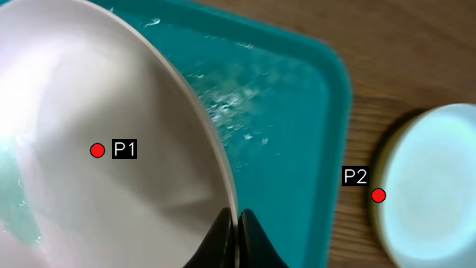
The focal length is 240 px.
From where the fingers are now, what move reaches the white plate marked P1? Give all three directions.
left 7.1 cm, up 1.2 cm and forward 3.7 cm
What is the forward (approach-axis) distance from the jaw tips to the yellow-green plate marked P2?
12.2 cm
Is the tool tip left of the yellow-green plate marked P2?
yes
